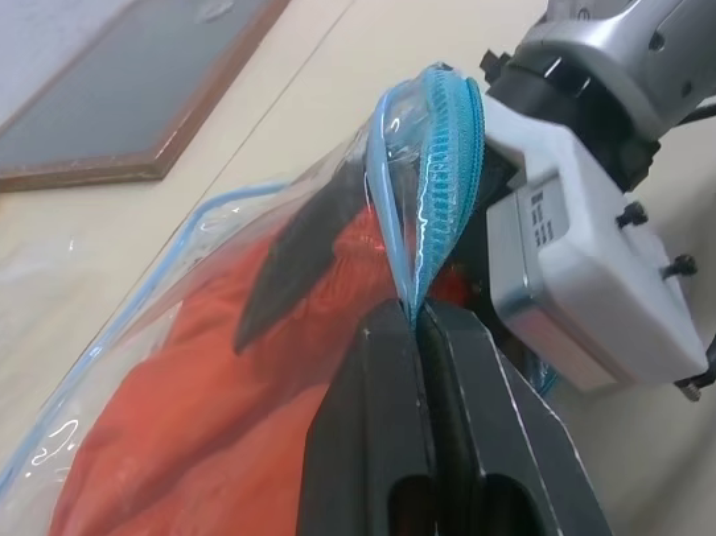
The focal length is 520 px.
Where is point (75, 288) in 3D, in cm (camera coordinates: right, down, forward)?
(-20.1, 1.5, 36.7)

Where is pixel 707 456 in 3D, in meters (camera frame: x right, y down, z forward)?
(0.117, 0.063, 0.172)

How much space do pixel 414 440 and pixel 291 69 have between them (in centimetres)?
48.7

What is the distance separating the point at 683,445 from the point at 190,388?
0.543 feet

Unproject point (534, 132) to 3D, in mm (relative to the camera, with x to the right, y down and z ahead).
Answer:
(45, -34, 133)

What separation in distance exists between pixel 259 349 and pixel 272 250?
2.9 centimetres

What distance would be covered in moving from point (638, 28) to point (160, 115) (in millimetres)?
431

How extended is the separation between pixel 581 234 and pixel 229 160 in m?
0.36

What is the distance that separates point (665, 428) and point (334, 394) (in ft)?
0.53

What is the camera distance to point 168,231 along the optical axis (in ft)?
1.24

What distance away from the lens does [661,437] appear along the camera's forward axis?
179 millimetres

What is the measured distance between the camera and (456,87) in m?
0.12

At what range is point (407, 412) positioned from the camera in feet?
0.20

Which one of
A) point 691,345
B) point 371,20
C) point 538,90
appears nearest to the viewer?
point 691,345

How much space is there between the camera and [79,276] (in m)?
0.38

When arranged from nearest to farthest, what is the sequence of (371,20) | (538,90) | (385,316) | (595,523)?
(595,523), (385,316), (538,90), (371,20)

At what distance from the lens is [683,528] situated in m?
0.16

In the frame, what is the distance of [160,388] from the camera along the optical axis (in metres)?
0.17

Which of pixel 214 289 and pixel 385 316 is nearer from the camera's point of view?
pixel 385 316

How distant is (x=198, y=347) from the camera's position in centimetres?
16.6

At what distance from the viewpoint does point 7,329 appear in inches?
14.05

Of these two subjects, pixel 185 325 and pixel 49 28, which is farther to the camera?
pixel 49 28
